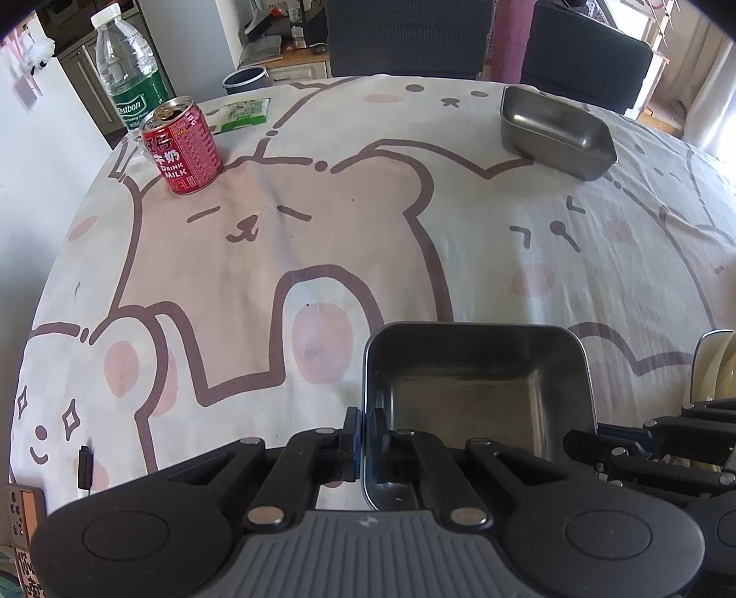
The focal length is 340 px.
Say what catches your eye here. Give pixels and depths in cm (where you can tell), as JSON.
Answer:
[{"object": "red milk can", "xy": [182, 147], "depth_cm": 25.6}, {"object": "water bottle", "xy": [129, 69]}, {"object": "square steel dish", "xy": [478, 391], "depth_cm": 21.9}, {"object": "green packet", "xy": [243, 112], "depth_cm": 35.7}]

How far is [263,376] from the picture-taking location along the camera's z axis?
232mm

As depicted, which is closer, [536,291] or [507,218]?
[536,291]

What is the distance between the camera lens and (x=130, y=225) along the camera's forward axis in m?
0.298

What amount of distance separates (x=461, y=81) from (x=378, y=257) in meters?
0.354

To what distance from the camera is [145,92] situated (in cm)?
24.6

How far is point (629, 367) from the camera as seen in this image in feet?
0.727

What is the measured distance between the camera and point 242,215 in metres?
0.288

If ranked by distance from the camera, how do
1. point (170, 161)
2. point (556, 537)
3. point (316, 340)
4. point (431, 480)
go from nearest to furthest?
point (556, 537) < point (431, 480) < point (316, 340) < point (170, 161)

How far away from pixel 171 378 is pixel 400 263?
20.1 cm

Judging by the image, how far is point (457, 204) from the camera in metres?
0.285

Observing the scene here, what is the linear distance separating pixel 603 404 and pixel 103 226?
535 millimetres

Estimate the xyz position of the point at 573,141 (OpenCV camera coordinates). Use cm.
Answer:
(26.0, -24.5, 31.9)

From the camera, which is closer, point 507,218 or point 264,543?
point 264,543

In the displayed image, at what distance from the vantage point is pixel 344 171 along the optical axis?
305mm

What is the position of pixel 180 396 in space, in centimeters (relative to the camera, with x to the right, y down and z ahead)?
(-14.0, 4.5, 22.8)

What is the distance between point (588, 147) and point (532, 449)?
14.56 inches

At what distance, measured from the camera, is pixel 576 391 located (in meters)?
0.180
